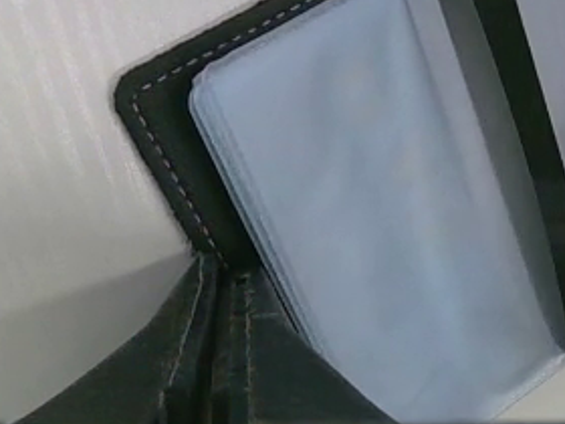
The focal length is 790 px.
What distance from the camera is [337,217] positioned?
14.4 centimetres

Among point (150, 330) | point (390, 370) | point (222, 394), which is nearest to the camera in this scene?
point (222, 394)

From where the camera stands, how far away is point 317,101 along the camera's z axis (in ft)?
0.452

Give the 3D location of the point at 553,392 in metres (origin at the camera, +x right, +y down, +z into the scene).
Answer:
(0.064, 0.042, 0.188)

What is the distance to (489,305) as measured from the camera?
160mm

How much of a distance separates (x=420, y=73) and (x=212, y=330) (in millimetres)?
63

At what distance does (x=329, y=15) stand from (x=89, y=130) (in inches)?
1.82

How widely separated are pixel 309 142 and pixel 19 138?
50 mm

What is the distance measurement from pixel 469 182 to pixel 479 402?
0.158 ft

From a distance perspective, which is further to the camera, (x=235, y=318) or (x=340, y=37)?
(x=340, y=37)

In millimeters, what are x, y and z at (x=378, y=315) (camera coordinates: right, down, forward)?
(18, 20, 152)

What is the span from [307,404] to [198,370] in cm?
1.8

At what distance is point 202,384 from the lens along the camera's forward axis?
0.093 m

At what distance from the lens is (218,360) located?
9.9 centimetres

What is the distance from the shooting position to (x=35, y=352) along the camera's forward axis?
0.144 metres

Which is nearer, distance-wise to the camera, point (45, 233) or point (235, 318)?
point (235, 318)

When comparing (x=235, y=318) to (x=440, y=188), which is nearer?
(x=235, y=318)

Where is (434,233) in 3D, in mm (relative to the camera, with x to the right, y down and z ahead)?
(29, 4, 152)

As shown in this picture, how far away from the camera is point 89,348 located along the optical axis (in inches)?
5.79

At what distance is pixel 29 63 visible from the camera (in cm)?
12.9

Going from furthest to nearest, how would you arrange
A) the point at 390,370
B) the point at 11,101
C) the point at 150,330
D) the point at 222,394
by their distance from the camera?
the point at 390,370
the point at 11,101
the point at 150,330
the point at 222,394

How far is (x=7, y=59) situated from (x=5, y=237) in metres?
0.031

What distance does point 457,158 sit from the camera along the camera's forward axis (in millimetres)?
149
